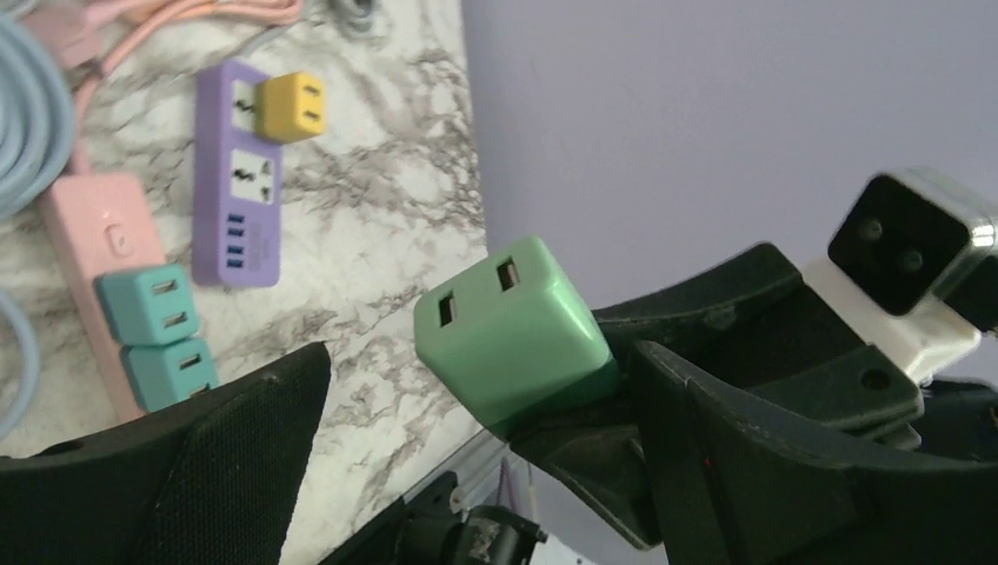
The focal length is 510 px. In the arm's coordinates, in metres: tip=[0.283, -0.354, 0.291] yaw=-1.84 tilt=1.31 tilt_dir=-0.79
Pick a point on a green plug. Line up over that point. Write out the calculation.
Green plug: pixel (511, 344)
Going straight down, the gripper lands at: (478, 352)
Gap right in the image: about -0.022 m (measured parallel to the ground, though from here the point appears right of the landing spot)
Gap up in the image: about 0.002 m
Image right, in the arm's axes = (cos(yaw), sin(yaw)) = (cos(-1.84), sin(-1.84)) = (-0.266, -0.964)
Image up, in the arm's axes = (-sin(yaw), cos(yaw)) = (0.964, -0.266)
Move = gap right * image right + gap up * image up = -0.022 * (-0.266, -0.964) + 0.002 * (0.964, -0.266) = (0.008, 0.021) m
New position = tip + move = (0.283, -0.354) + (0.008, 0.021) = (0.291, -0.333) m
Length of the move = sqrt(0.008^2 + 0.021^2) = 0.022 m
Lined up before moving (within 0.02 m)? 0.022 >= 0.02, so no
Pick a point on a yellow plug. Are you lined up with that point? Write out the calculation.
Yellow plug: pixel (292, 93)
Going straight down, the gripper lands at: (478, 352)
Gap right in the image: about 0.095 m (measured parallel to the ground, though from here the point appears left of the landing spot)
Gap up in the image: about 0.174 m
Image right, in the arm's axes = (cos(yaw), sin(yaw)) = (cos(-1.84), sin(-1.84)) = (-0.266, -0.964)
Image up, in the arm's axes = (-sin(yaw), cos(yaw)) = (0.964, -0.266)
Move = gap right * image right + gap up * image up = 0.095 * (-0.266, -0.964) + 0.174 * (0.964, -0.266) = (0.142, -0.138) m
New position = tip + move = (0.283, -0.354) + (0.142, -0.138) = (0.425, -0.492) m
Length of the move = sqrt(0.142^2 + (-0.138)^2) = 0.198 m
Lined up (within 0.02 m)? 0.198 >= 0.02, so no
